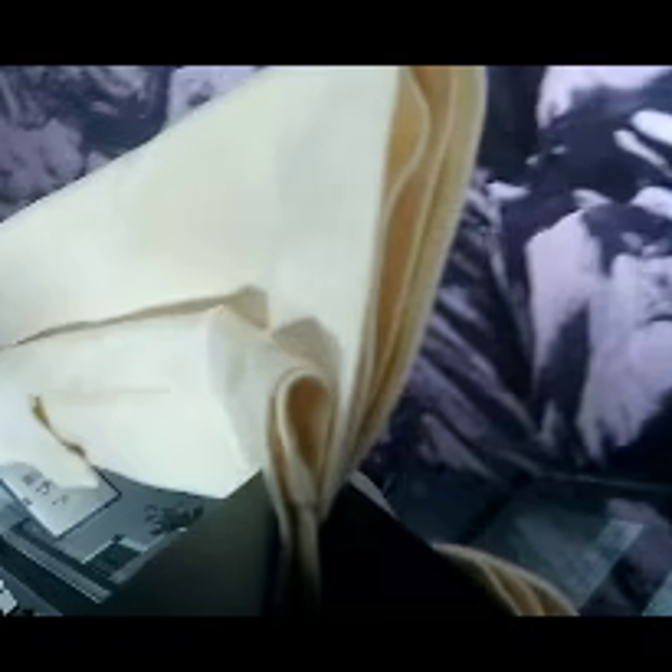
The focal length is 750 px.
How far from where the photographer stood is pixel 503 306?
21.4cm

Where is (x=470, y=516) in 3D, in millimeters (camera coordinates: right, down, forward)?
(50, 67, 281)

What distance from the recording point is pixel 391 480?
0.305 m

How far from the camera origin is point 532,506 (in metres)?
0.254

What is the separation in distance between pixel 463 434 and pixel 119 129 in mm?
177

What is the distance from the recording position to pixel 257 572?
10.5 centimetres

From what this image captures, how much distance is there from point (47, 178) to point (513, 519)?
0.267 m

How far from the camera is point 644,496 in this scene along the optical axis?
21.8 centimetres

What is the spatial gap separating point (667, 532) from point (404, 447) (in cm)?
9.6

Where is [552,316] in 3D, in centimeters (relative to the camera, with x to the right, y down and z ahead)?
(5.7, -0.5, 20.4)

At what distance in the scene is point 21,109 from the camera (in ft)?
1.132

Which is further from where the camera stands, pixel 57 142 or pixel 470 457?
pixel 57 142

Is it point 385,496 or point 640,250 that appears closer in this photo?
point 640,250

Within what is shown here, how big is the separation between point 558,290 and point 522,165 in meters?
0.034

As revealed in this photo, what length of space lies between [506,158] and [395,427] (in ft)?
0.412

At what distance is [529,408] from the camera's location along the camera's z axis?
9.04 inches

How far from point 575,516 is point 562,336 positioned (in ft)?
0.229

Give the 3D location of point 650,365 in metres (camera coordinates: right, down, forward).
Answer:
(0.078, 0.008, 0.193)

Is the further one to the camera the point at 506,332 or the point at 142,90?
the point at 142,90

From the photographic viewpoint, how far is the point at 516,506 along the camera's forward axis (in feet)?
0.852

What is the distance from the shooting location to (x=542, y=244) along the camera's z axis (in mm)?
193

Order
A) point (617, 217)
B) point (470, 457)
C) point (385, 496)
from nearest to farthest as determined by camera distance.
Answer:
point (617, 217), point (470, 457), point (385, 496)

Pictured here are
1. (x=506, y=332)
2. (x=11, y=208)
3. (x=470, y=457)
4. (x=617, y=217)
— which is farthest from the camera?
(x=11, y=208)
